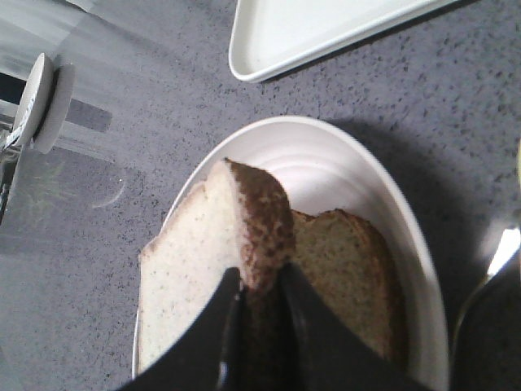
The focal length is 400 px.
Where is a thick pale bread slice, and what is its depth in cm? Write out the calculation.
Position in the image: (343, 256)
Edges: (313, 216), (406, 340)
Span in pixels = √((406 - 313)² + (340 - 216)²) = 155 px
True span ≈ 6.0 cm
Depth = focal length × true span / span in pixels = 400 × 6.0 / 155 = 15.5 cm
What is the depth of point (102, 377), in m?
0.33
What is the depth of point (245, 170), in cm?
11.8
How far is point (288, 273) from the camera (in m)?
0.10
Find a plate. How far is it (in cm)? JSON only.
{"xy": [326, 171], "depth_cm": 18.0}
